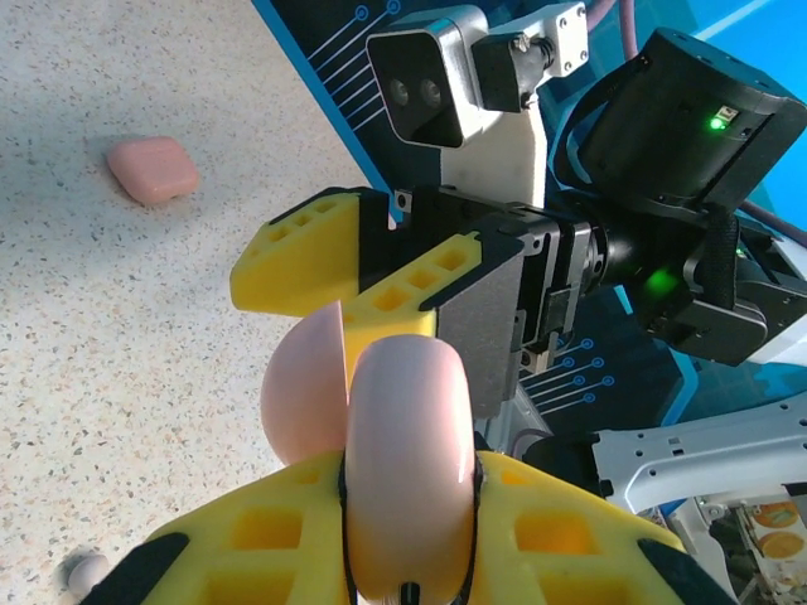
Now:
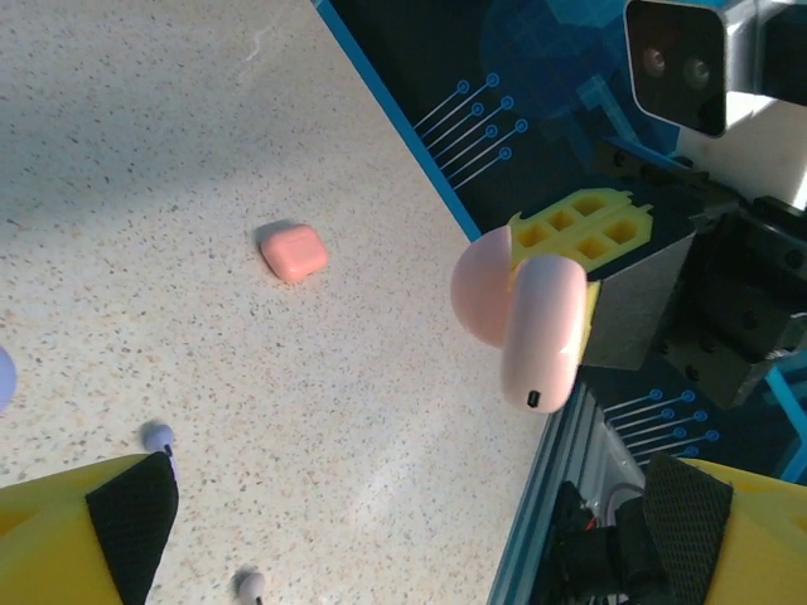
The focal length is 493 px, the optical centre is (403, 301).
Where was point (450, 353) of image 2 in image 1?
hidden
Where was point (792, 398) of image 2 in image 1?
hidden
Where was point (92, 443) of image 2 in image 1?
out of view
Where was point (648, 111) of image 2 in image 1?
moved
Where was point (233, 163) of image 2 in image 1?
[67, 53]
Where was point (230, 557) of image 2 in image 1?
[56, 540]
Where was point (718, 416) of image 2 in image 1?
[613, 363]
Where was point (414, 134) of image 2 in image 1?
[308, 65]
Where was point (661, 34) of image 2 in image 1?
moved
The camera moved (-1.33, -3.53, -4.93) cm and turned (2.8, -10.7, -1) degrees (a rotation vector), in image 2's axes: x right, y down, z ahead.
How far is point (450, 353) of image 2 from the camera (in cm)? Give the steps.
Match in image 1: hidden, so can't triangulate
Estimated depth ≈ 54.9 cm
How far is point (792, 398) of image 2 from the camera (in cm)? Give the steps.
Match in image 1: hidden, so can't triangulate
Estimated depth ≈ 66.3 cm
